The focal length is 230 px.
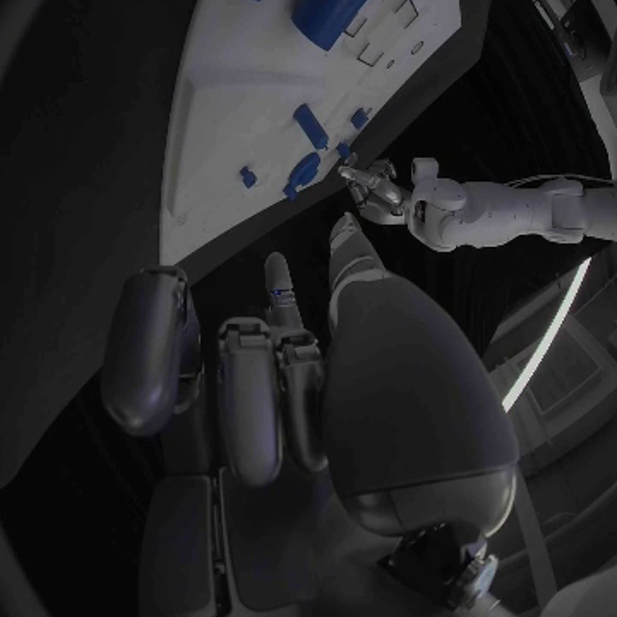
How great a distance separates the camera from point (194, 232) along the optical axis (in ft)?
0.854

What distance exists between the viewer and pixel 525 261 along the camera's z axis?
35.70 inches

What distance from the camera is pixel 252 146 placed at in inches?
7.48

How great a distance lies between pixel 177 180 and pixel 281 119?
0.101 meters

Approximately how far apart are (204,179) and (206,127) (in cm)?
4.9

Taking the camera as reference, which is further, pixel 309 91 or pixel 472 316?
pixel 472 316

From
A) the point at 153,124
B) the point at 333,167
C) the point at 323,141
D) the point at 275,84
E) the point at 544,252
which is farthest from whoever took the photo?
the point at 544,252

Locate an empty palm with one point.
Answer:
(395, 393)

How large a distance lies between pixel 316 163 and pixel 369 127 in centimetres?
17.6

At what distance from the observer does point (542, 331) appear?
1.685 metres

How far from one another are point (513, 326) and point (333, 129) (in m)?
2.950

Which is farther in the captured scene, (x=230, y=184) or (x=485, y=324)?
(x=485, y=324)

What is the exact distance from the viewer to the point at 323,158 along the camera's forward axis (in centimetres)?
38.6

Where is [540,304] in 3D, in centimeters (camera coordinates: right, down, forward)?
(271.1, -3.2, 183.1)

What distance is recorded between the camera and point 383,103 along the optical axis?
1.080ft

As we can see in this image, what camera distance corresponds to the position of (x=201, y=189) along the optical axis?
0.600ft

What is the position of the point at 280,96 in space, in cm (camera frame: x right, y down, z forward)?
(-2.7, -13.6, 15.7)

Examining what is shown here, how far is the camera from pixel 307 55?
14.7 centimetres
